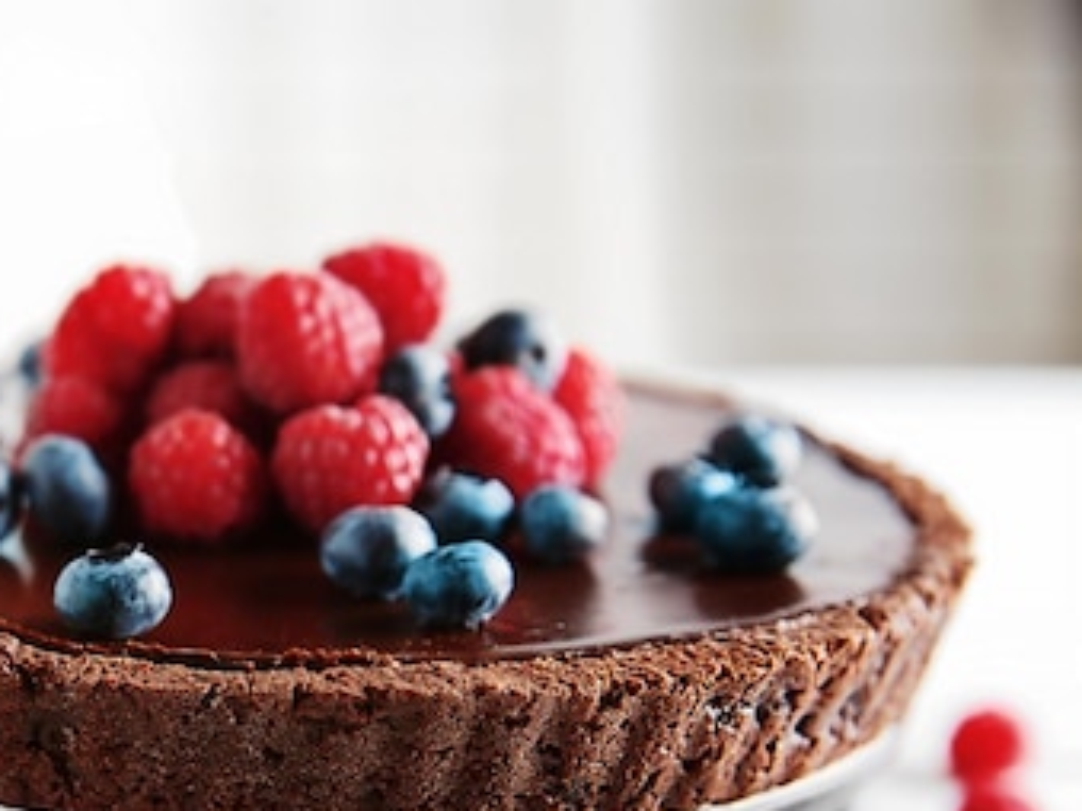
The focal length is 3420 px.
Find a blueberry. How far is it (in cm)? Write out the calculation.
Location: (113, 592)
Opposite edges: (55, 595), (170, 589)
Size in the image = √((170 − 55)² + (595 − 589)²) = 115 px
True size ≈ 1.6 cm
Distance from the camera = focal length × true size ÷ size in the image = 3420 × 1.6 ÷ 115 = 47.6 cm
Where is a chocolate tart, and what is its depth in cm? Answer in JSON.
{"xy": [301, 646], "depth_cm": 47.4}
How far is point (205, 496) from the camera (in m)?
0.505
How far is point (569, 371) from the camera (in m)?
0.536
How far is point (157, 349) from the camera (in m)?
0.534
